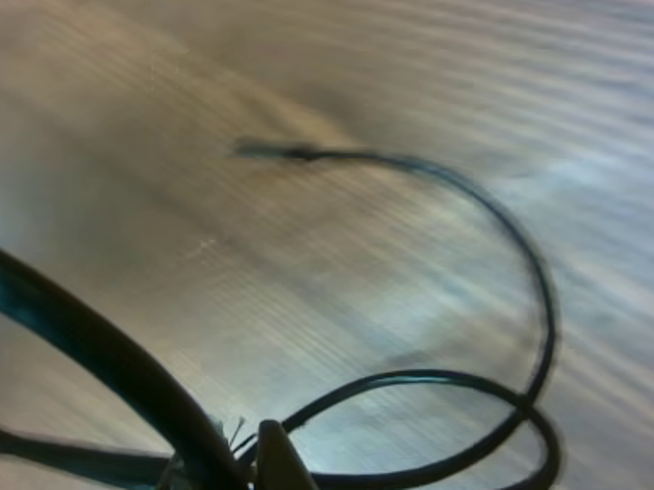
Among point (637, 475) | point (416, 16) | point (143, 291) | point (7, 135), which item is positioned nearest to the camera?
point (637, 475)

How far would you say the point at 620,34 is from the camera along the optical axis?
233 mm

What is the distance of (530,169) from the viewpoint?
9.52 inches

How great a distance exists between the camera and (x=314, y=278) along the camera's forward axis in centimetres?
27.0

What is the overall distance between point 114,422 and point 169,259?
0.10 metres

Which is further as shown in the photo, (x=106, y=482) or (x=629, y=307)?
(x=106, y=482)

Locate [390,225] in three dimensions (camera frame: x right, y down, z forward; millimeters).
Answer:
(28, -9, 259)

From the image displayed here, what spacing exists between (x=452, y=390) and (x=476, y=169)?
9.6 centimetres

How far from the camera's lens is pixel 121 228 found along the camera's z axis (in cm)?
30.7

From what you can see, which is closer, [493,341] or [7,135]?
[493,341]

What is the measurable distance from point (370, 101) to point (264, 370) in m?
0.14

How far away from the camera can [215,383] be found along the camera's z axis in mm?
285

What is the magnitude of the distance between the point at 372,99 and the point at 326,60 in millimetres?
31

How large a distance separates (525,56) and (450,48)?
31 millimetres

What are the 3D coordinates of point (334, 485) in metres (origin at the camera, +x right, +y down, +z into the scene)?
(0.003, 0.114, 0.263)

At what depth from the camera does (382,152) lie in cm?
26.1

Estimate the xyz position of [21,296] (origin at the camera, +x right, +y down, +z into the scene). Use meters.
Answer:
(-0.036, 0.006, 0.061)

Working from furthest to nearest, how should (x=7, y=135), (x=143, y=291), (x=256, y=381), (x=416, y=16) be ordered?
(x=7, y=135)
(x=143, y=291)
(x=256, y=381)
(x=416, y=16)

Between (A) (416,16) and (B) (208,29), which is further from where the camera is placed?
(B) (208,29)

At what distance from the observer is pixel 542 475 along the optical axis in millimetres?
238

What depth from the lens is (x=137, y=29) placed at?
0.31m

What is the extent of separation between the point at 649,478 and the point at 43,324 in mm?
240

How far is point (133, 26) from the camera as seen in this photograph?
307mm
